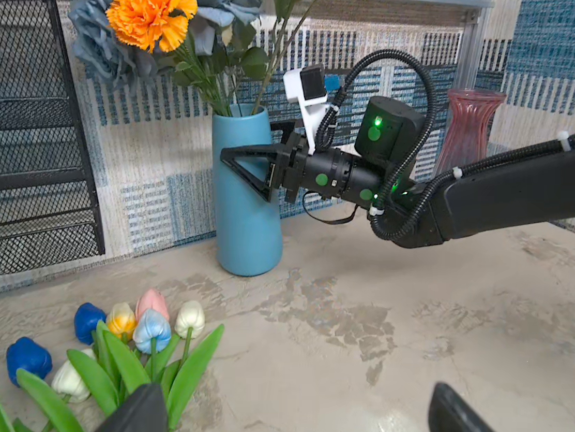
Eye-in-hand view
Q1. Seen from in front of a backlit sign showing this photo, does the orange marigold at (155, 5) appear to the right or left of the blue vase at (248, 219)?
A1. left

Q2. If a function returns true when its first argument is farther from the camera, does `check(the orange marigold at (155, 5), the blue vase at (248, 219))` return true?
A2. no

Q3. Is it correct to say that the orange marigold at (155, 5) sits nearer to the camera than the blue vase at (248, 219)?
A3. yes

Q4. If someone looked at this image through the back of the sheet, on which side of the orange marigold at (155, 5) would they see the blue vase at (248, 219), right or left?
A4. left

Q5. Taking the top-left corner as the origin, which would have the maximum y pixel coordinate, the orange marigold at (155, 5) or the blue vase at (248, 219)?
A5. the blue vase

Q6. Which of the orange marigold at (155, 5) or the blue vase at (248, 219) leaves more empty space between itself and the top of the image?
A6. the blue vase

